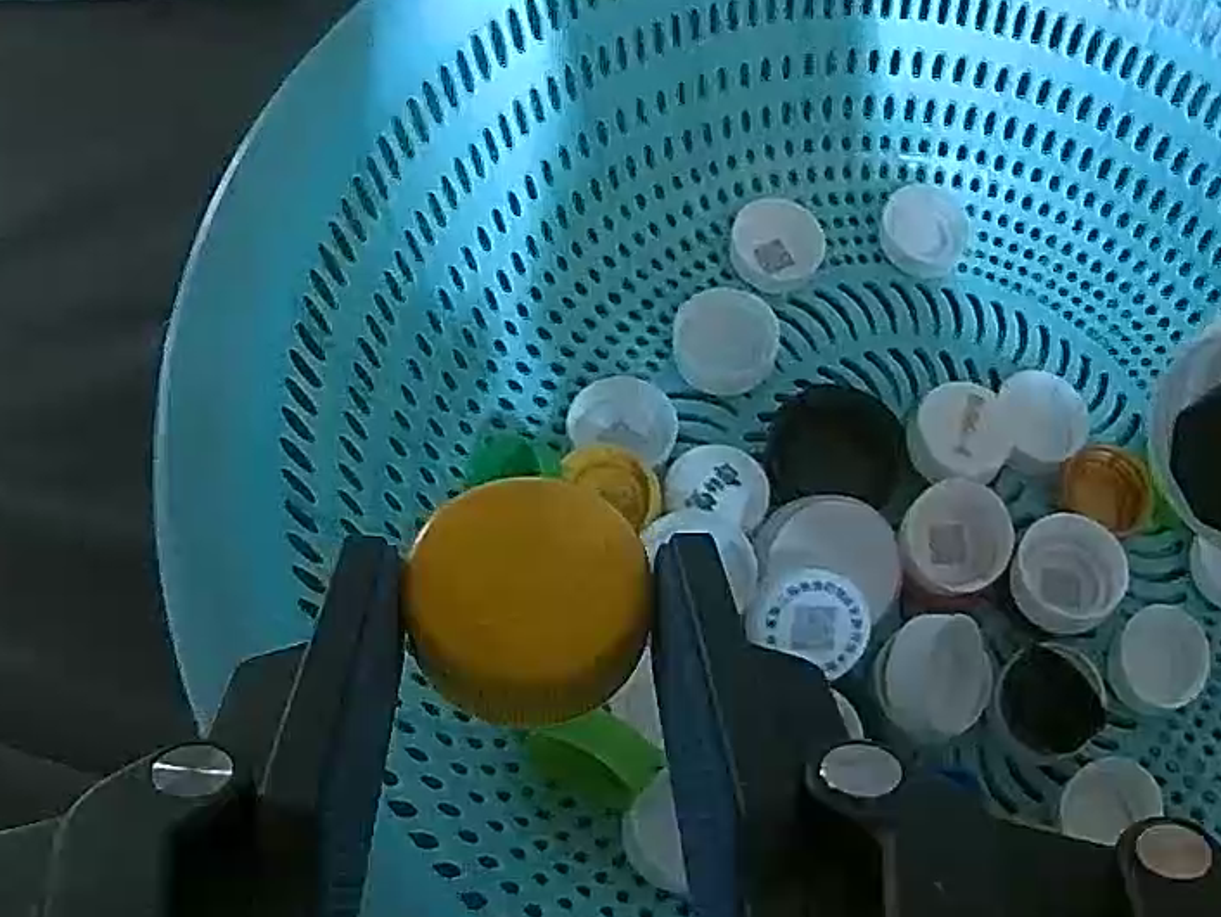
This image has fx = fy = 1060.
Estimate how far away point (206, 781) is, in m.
0.075
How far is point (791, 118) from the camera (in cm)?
34.2
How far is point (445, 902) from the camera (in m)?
0.150
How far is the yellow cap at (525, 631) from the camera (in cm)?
12.4
